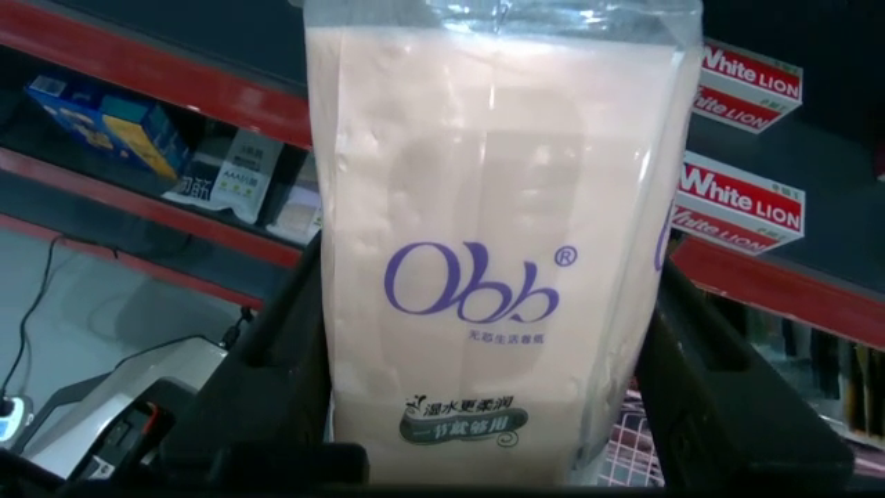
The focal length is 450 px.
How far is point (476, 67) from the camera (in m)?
0.066
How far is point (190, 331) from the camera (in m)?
1.130
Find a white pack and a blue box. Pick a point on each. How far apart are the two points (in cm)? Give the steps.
White pack: pixel (499, 115), depth ≈ 6.8 cm
Blue box: pixel (118, 122), depth ≈ 61.6 cm
Offset in the image plane ≈ 47.9 cm
Depth offset = 61.6 − 6.8 = 54.8 cm
Straight-line distance = √(offset in the image plane² + depth offset²) = √(47.9² + 54.8²) = 72.8 cm
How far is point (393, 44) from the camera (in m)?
0.066
